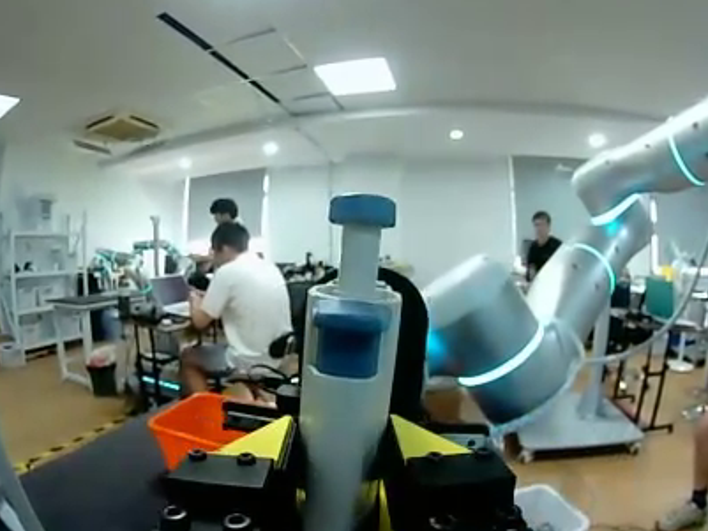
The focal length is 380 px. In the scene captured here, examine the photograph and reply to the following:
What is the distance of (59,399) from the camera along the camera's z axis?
2.151m

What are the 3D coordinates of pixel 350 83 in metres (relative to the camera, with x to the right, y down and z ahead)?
(-0.017, -1.602, 3.030)

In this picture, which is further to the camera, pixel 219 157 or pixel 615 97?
pixel 219 157

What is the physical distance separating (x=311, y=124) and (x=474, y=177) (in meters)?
2.467

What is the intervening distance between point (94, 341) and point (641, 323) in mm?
5638

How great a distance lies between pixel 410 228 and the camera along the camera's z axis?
5.185 metres

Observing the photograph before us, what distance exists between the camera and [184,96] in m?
3.028

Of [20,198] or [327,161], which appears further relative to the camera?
[327,161]

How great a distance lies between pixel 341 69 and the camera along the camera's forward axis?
8.993ft

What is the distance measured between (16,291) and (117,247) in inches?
77.84

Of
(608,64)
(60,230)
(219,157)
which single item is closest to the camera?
(608,64)

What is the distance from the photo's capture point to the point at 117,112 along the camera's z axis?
3065 mm

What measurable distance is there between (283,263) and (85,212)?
117.75 inches

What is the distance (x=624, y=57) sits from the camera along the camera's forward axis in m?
2.036

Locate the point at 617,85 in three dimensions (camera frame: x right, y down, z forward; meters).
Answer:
(2.410, -1.656, 2.503)

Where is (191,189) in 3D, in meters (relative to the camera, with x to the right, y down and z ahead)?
(-2.824, -1.351, 6.043)

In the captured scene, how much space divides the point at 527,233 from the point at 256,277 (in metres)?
4.256

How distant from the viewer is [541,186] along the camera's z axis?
487.2cm

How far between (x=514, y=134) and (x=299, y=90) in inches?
101.37

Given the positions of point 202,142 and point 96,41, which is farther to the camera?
point 202,142

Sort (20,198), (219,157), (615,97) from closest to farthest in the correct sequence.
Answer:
1. (615,97)
2. (20,198)
3. (219,157)

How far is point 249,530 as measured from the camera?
0.063 meters

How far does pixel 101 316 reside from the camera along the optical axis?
4.125 metres
